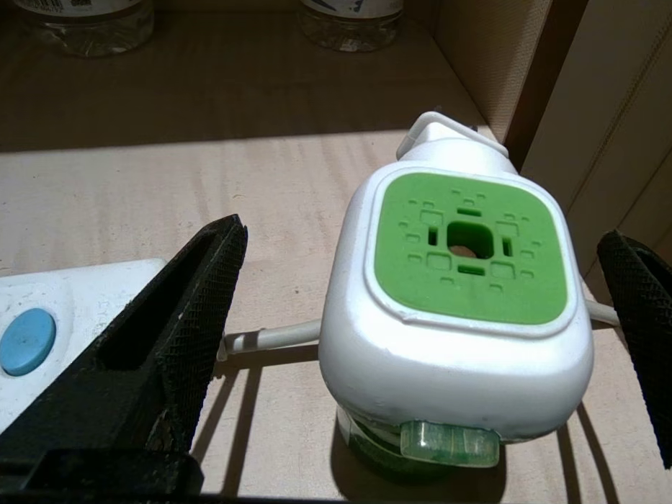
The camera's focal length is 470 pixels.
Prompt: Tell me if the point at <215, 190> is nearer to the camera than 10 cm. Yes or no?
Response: no

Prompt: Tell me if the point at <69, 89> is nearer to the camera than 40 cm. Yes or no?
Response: yes

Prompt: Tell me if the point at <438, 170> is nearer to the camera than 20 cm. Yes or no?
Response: yes

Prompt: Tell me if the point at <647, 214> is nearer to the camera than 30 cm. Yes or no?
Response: no

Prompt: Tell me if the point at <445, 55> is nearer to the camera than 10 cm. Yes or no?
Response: no

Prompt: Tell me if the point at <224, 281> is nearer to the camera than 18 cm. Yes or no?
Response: yes

